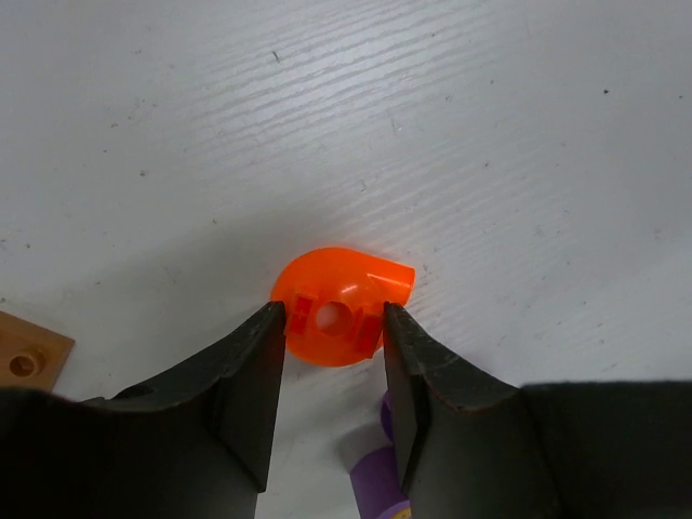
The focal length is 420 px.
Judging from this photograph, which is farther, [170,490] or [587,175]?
[587,175]

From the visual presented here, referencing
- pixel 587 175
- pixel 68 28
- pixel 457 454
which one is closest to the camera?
pixel 457 454

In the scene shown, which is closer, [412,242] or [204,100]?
[204,100]

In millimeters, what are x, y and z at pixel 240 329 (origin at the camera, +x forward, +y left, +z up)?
(114, 29, -17)

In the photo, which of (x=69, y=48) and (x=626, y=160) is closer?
(x=69, y=48)

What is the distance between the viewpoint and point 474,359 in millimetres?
178

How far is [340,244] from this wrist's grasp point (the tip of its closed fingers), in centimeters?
2.6

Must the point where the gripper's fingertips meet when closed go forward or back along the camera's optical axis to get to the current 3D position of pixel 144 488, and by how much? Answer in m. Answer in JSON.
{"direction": "back", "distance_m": 0.096}

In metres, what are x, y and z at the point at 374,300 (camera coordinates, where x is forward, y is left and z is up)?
(0.150, -0.009, -0.012)

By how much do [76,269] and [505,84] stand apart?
169mm

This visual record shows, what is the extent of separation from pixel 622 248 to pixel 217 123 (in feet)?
0.562

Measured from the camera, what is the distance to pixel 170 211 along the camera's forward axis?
14.6 centimetres

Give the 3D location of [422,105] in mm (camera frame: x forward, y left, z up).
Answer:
(154, -27, 59)

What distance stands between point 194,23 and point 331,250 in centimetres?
8.8

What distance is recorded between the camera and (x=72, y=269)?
0.474 feet

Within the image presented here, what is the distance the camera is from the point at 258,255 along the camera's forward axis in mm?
155

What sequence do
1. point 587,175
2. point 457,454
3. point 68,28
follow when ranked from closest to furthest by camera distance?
point 457,454 → point 68,28 → point 587,175

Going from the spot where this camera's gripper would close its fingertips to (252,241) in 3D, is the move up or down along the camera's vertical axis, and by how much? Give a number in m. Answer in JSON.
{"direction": "up", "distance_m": 0.025}

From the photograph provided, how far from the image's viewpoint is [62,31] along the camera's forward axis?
131 millimetres

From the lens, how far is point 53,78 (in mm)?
133

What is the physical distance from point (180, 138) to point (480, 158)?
4.31 inches

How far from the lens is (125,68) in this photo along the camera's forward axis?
0.136m

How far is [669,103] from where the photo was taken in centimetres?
17.1

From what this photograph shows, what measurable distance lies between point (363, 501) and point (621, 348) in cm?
13.2

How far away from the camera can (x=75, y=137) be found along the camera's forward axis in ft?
0.449

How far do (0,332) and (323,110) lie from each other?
5.08 inches

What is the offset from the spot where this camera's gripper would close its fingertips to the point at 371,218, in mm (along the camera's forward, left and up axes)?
(10, -14, 34)
